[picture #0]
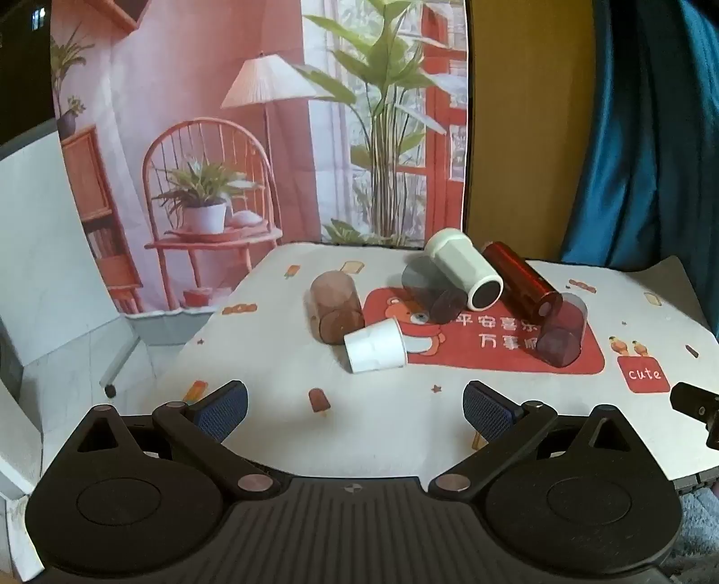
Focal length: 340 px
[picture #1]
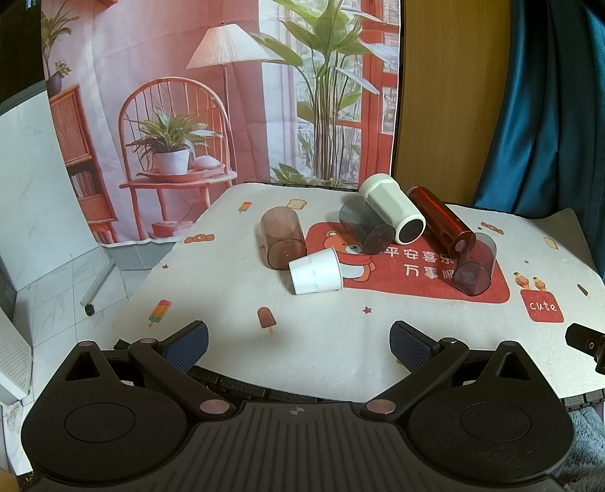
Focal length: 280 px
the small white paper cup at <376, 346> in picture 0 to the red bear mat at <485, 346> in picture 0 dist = 16.5 centimeters
